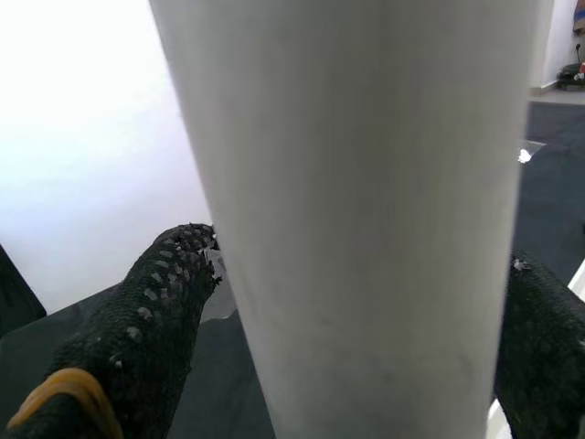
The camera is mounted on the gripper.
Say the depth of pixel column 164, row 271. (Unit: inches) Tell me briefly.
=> Pixel column 164, row 271 lies at roughly 2.8 in from the camera.
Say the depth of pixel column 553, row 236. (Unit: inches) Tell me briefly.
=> Pixel column 553, row 236 lies at roughly 14.4 in from the camera.
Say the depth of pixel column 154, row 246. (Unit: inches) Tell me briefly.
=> Pixel column 154, row 246 lies at roughly 3.1 in from the camera.
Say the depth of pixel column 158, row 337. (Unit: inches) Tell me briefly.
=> Pixel column 158, row 337 lies at roughly 2.5 in from the camera.
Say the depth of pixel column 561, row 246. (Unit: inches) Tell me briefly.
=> Pixel column 561, row 246 lies at roughly 13.8 in from the camera.
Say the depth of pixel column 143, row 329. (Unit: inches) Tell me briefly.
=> Pixel column 143, row 329 lies at roughly 2.4 in from the camera.
